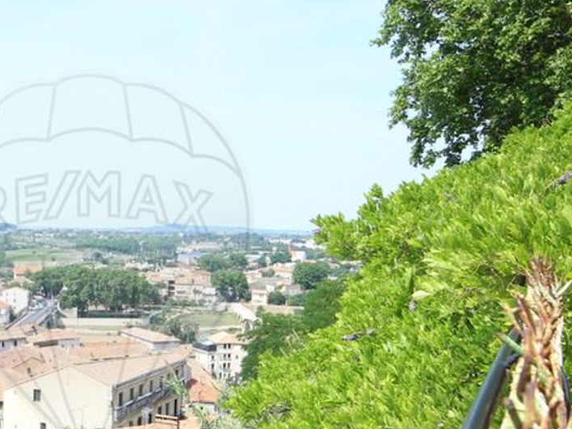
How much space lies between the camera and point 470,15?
14492 mm

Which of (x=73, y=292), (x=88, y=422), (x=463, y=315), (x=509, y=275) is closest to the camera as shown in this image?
(x=509, y=275)

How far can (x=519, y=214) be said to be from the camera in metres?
3.42

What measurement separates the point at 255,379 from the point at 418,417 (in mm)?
2358

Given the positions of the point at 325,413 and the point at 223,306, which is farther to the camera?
the point at 223,306

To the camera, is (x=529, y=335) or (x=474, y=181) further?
(x=474, y=181)

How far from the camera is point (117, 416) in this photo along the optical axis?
21.1 meters

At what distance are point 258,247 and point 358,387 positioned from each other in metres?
12.7

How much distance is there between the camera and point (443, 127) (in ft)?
53.7

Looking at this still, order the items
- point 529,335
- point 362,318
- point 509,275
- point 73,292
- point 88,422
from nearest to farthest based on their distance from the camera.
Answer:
point 529,335 < point 509,275 < point 362,318 < point 73,292 < point 88,422

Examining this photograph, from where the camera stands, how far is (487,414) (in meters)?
1.60

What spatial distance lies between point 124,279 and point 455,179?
239 inches

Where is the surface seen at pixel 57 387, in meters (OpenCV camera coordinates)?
(-7.39, 5.66, 24.33)

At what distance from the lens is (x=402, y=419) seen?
140 inches

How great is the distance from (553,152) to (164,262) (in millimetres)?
5506

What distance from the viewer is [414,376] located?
367 centimetres

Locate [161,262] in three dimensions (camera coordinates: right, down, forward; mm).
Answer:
(-1750, 670, 10856)

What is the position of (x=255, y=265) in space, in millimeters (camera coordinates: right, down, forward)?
(-981, 1528, 23446)

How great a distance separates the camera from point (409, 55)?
54.5 feet

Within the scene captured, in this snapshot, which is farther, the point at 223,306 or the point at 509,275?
the point at 223,306

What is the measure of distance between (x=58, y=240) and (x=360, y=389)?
6576 millimetres

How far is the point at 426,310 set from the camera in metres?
4.47

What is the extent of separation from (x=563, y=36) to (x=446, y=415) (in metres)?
11.7
